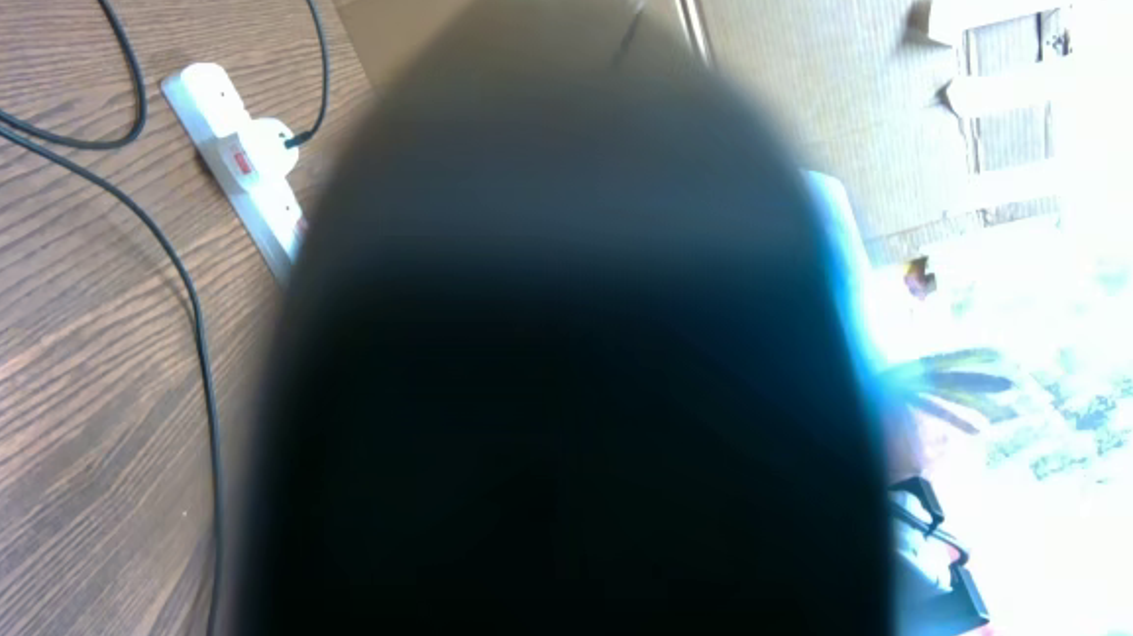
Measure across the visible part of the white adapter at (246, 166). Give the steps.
Physical size ≈ 6.4 cm
Edge pixels: (220, 183), (285, 143)
Size in pixels = √((285 - 220)² + (183 - 143)²) = 76 px
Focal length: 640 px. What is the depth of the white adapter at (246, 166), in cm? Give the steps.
Distance = focal length · physical size / size in pixels = 640 · 6.4 / 76 = 53.9 cm
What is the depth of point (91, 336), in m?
0.390
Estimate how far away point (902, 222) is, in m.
0.923
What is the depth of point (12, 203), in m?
0.367
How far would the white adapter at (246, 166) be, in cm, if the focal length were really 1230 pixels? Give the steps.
Distance = focal length · physical size / size in pixels = 1230 · 6.4 / 76 = 103.6 cm
